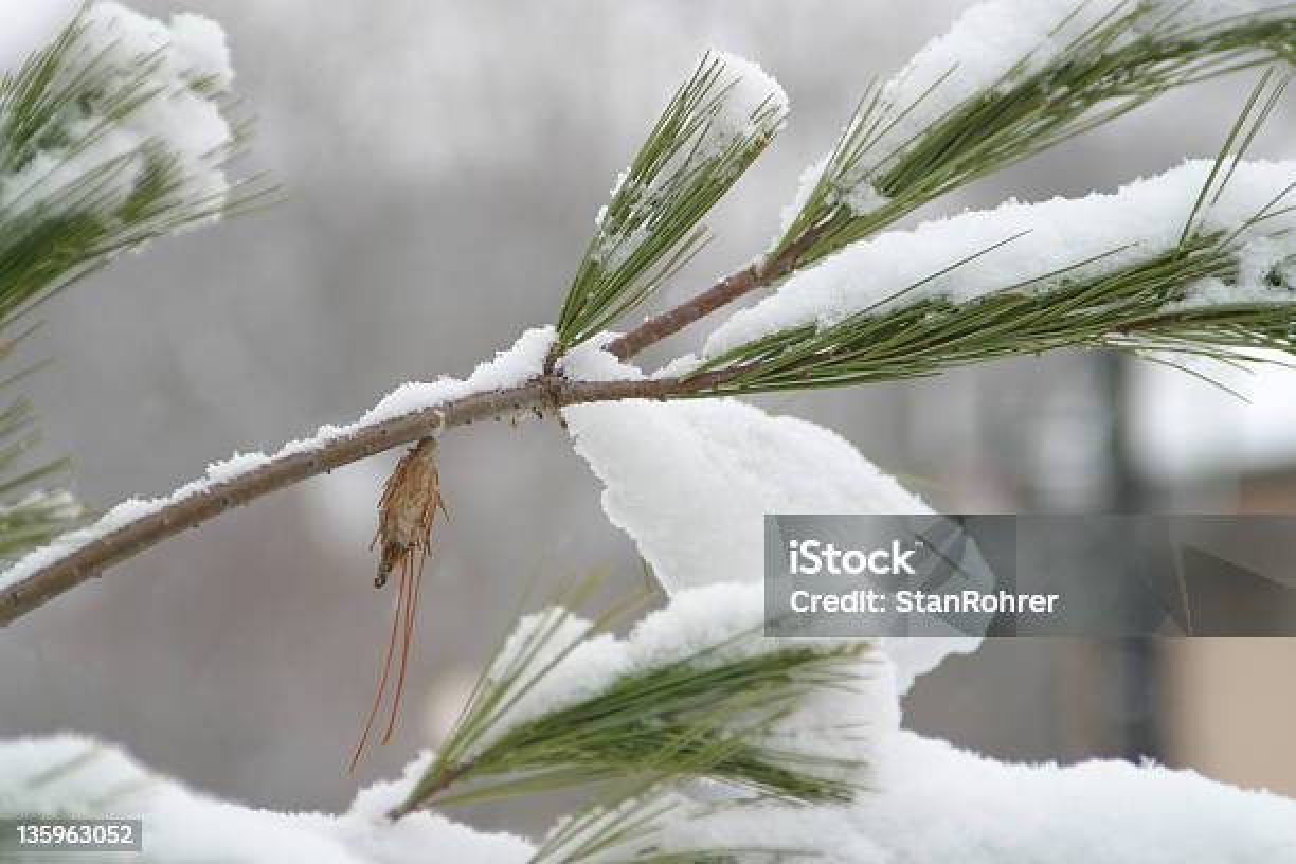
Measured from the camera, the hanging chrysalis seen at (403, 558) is 48.5 centimetres away.
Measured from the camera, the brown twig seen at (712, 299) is 48.4 centimetres away.
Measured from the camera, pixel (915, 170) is 46.3 centimetres away.
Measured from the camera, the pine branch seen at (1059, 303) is 45.4 centimetres away.
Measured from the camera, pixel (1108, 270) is 45.3 centimetres away.
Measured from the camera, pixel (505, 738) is 43.3 centimetres away.
